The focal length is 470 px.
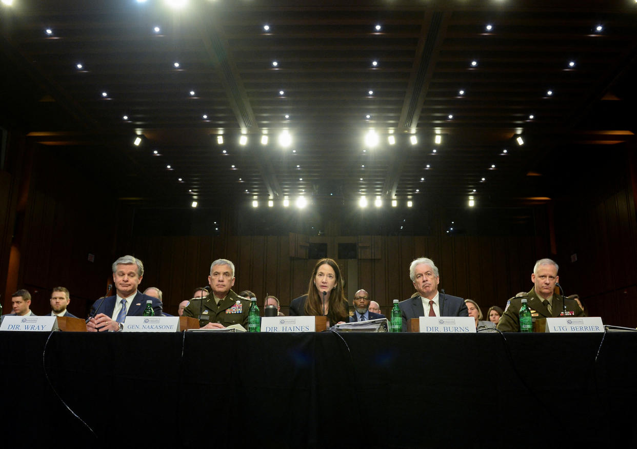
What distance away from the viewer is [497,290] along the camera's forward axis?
39.9 ft

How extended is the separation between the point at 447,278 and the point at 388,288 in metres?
1.55

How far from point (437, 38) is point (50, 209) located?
812 cm

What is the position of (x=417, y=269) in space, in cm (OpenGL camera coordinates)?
(72, -32, -344)

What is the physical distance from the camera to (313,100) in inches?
295

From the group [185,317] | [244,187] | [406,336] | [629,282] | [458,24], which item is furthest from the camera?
[244,187]

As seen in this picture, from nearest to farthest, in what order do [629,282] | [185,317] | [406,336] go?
[406,336], [185,317], [629,282]

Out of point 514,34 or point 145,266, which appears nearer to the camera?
point 514,34

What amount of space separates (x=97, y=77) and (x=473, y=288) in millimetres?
9733

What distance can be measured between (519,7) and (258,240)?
8622 mm

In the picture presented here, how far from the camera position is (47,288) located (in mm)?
9469

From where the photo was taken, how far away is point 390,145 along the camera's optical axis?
896 centimetres

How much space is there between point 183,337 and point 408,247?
1078 cm

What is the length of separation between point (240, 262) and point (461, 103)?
719cm

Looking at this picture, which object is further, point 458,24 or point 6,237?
point 6,237

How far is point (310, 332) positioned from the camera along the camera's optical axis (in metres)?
2.13

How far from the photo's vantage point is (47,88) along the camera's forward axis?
7207 millimetres

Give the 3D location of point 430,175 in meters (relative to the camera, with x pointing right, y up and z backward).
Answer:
(2.48, 1.08, -10.55)

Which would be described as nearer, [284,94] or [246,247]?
[284,94]

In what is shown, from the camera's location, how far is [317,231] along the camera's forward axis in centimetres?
1262

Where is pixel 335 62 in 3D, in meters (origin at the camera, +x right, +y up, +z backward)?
(0.24, 2.24, -6.58)

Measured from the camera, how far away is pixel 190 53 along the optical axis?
6379 mm

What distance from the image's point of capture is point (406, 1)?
5.43 m
